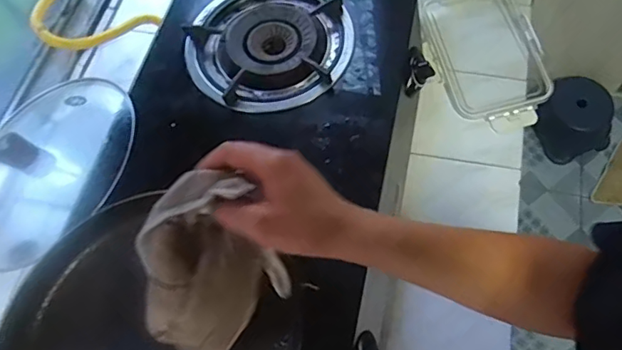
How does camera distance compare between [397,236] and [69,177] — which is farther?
[69,177]

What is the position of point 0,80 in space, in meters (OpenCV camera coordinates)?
(-0.434, -0.139, 0.835)

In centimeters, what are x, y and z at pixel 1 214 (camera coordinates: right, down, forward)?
(-38.6, 4.8, 75.7)

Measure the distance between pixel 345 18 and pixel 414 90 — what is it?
0.141m

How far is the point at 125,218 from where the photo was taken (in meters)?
0.625

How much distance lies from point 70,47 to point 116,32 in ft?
0.214

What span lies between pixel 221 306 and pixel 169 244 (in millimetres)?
74

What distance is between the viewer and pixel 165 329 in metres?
0.444

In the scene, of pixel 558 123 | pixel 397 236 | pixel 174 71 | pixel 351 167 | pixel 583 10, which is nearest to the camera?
pixel 397 236

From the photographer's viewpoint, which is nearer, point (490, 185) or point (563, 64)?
point (490, 185)

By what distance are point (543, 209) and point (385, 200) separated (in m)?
0.899

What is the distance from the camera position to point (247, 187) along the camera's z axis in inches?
15.25

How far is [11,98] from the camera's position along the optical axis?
2.747ft

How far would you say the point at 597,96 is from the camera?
1287 mm

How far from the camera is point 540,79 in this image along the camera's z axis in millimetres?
715

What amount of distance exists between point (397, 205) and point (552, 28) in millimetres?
951

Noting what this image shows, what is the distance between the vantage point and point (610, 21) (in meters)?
1.147

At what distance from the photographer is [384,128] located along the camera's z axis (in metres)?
0.650

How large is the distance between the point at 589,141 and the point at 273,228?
1235 mm

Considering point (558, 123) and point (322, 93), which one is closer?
point (322, 93)

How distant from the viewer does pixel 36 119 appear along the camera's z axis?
80.9cm

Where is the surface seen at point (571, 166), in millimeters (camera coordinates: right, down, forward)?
(733, -22, 1363)

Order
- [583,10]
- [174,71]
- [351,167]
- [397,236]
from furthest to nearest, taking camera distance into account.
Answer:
[583,10], [174,71], [351,167], [397,236]
